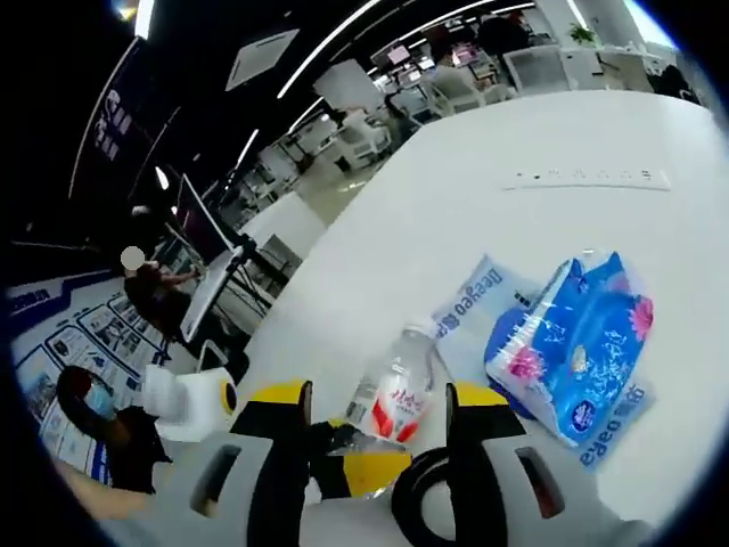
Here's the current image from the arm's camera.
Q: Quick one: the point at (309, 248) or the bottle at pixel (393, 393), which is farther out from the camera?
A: Probably the point at (309, 248).
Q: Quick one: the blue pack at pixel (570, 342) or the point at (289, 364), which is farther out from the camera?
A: Probably the point at (289, 364).
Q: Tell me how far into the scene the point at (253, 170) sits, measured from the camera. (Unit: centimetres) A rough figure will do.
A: It's roughly 472 centimetres from the lens.
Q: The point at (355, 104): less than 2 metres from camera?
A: no
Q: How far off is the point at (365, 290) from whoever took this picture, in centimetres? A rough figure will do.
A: Estimated at 37 centimetres.
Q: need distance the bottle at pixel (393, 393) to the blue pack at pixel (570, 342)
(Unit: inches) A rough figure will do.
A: I get 5 inches.
